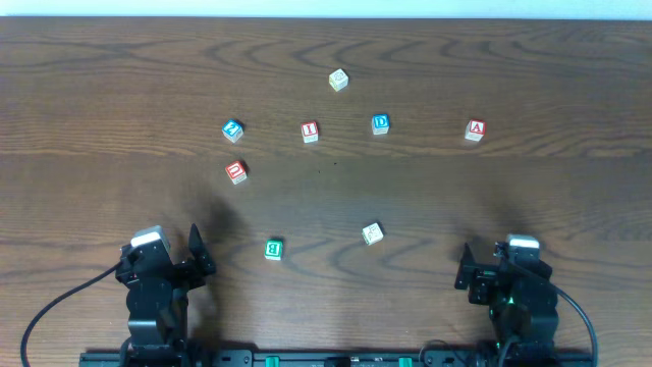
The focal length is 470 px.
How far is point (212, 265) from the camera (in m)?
0.742
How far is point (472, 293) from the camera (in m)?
0.739
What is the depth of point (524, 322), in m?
0.601
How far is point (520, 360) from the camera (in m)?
0.626
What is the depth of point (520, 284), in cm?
61.7
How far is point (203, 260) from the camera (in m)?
0.727
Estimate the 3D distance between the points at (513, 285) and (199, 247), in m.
0.456
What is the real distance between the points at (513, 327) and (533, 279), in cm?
6.9
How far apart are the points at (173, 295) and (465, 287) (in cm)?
46.2
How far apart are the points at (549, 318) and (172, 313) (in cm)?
47.6
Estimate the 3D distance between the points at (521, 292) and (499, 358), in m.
0.097
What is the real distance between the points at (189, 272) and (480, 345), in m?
0.461
